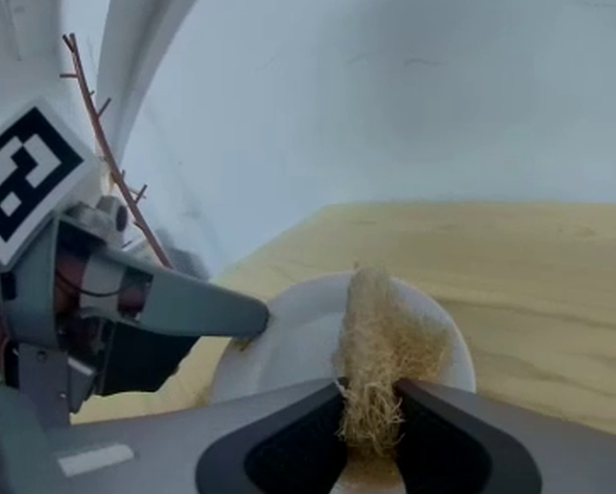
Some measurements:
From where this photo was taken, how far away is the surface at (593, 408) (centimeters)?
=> Roughly 6.0 cm.
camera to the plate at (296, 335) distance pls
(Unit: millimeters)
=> Roughly 169 mm.
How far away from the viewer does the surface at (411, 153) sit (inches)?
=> Roughly 13.5 in.
